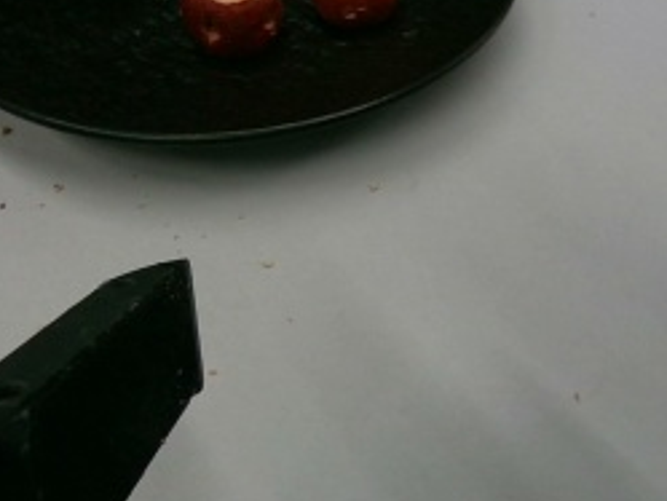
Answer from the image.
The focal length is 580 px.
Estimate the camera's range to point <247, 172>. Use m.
0.180m
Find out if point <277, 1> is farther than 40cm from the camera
no
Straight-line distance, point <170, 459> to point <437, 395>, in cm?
6.1cm
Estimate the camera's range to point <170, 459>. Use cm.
13.3cm
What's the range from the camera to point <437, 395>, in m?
0.136m
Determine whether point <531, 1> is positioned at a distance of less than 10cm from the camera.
no
